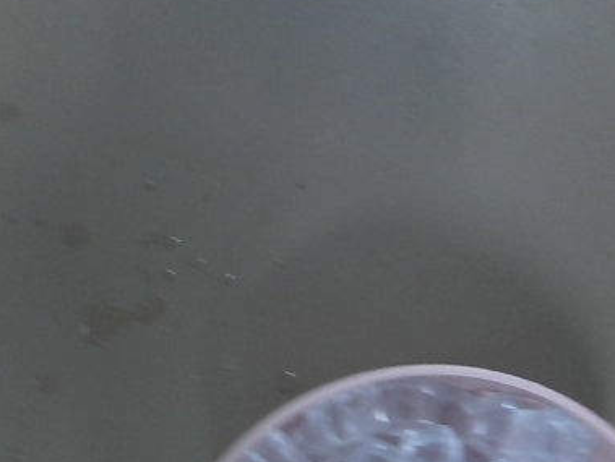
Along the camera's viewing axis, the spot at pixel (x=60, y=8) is 36.7 cm out.
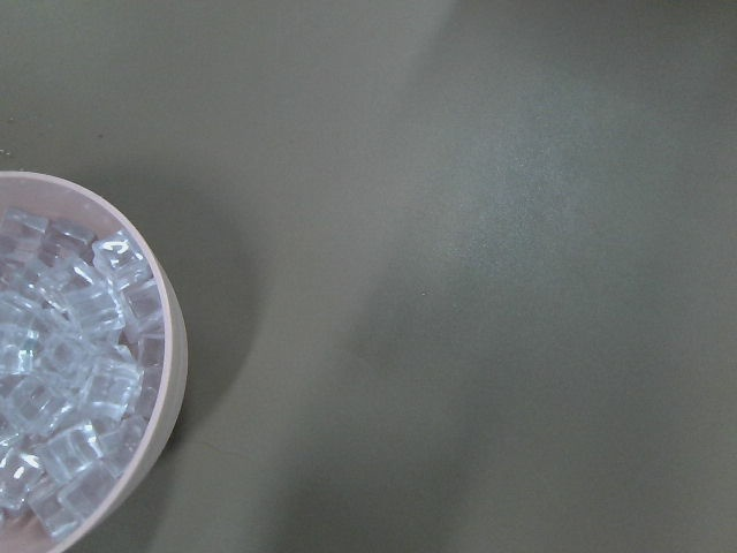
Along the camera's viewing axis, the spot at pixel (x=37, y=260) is 30.7 cm out.
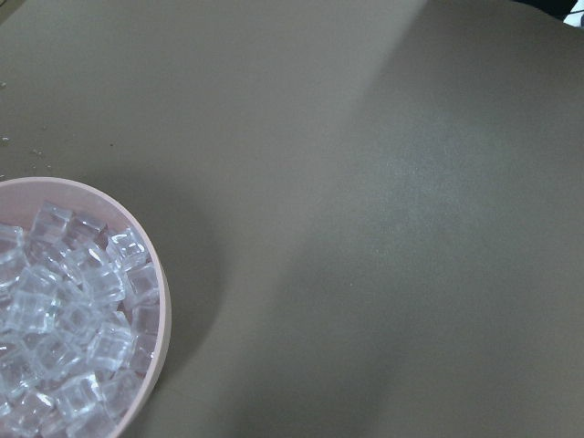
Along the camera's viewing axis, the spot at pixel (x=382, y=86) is 42.3 cm out.
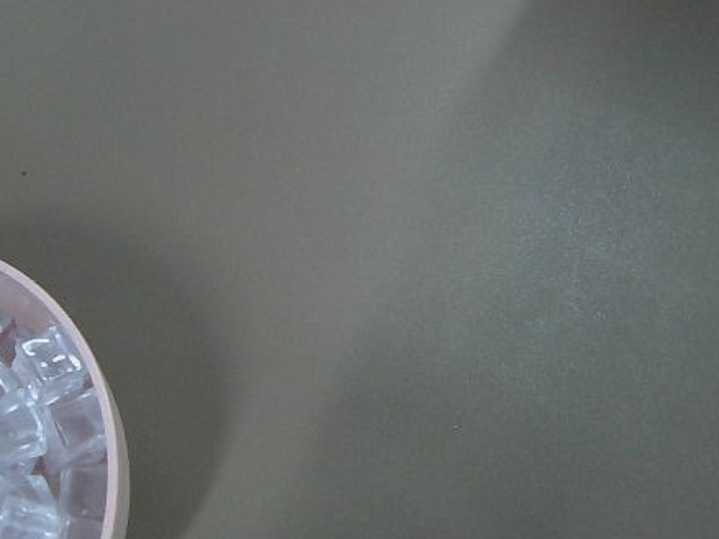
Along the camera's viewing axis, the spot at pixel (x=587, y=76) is 41.9 cm out.
